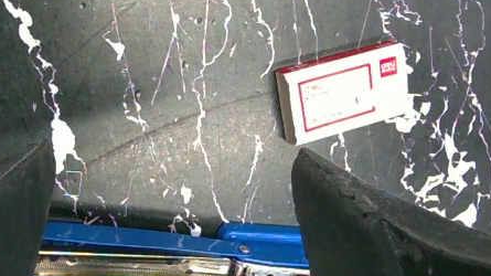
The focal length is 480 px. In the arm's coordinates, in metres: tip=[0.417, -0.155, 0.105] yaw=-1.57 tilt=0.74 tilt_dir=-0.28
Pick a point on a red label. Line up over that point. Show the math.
Red label: at (388, 64)
Where the gripper would land: (128, 104)
Offset right in the image: about 0.134 m
Offset up in the image: about 0.017 m
Image right, in the arm's axes = (cos(yaw), sin(yaw)) = (cos(-1.57), sin(-1.57)) = (0.001, -1.000)
Image up, in the arm's axes = (-sin(yaw), cos(yaw)) = (1.000, 0.001)
Move = offset right * image right + offset up * image up = 0.134 * (0.001, -1.000) + 0.017 * (1.000, 0.001) = (0.017, -0.134) m
New position = tip + move = (0.417, -0.155) + (0.017, -0.134) = (0.434, -0.289) m
Length of the move = sqrt(0.017^2 + (-0.134)^2) = 0.135 m
Lined up before moving (within 0.02 m)? 0.135 >= 0.02, so no
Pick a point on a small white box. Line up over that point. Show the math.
Small white box: at (342, 91)
Where the gripper would land: (128, 104)
Offset right in the image: about 0.108 m
Offset up in the image: about 0.004 m
Image right, in the arm's axes = (cos(yaw), sin(yaw)) = (cos(-1.57), sin(-1.57)) = (0.001, -1.000)
Image up, in the arm's axes = (-sin(yaw), cos(yaw)) = (1.000, 0.001)
Move = offset right * image right + offset up * image up = 0.108 * (0.001, -1.000) + 0.004 * (1.000, 0.001) = (0.004, -0.108) m
New position = tip + move = (0.417, -0.155) + (0.004, -0.108) = (0.421, -0.263) m
Length of the move = sqrt(0.004^2 + (-0.108)^2) = 0.108 m
Lined up before moving (within 0.02 m)? 0.108 >= 0.02, so no
